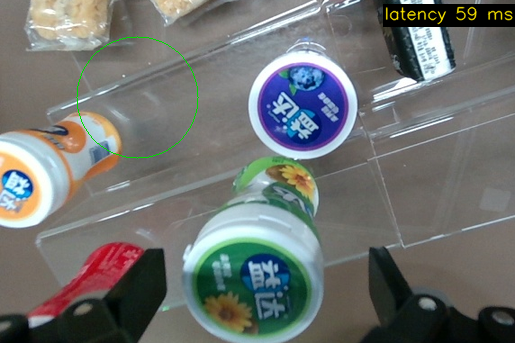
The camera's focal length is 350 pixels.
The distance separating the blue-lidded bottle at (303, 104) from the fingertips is 3 in.
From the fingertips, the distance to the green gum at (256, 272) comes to 1 in.
